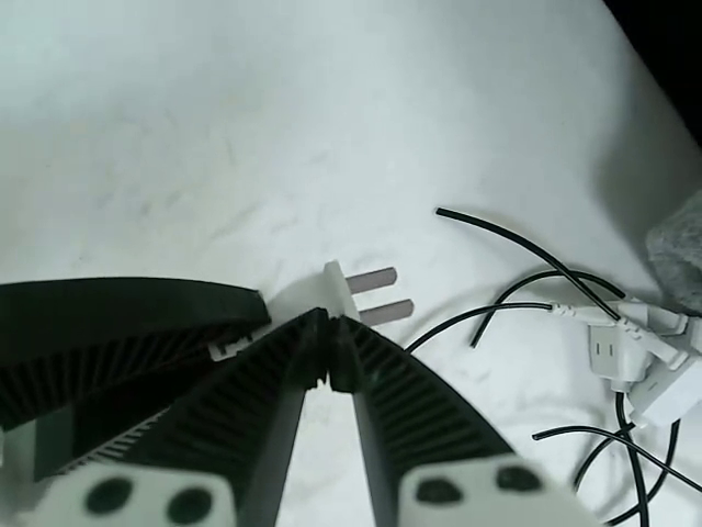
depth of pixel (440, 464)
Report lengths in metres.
0.081 metres

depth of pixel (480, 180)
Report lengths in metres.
0.337 metres

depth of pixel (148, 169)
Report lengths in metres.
0.305 metres

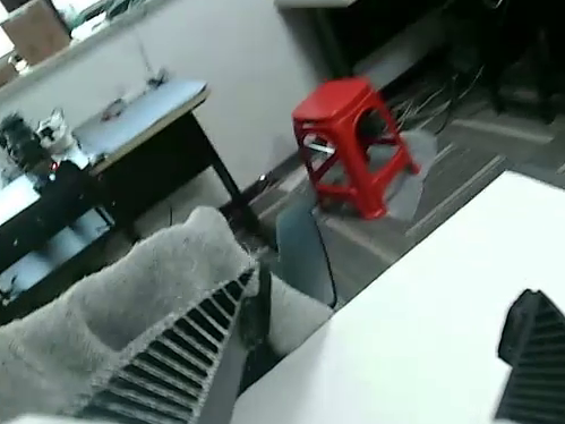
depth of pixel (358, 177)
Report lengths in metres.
1.853 metres

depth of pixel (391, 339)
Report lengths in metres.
0.540 metres

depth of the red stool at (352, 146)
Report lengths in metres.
1.812 metres

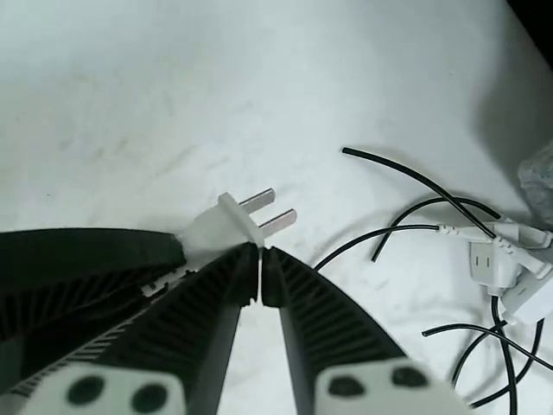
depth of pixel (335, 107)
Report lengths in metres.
0.314 metres

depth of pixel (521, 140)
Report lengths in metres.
0.330 metres

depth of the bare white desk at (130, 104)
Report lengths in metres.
0.292 metres

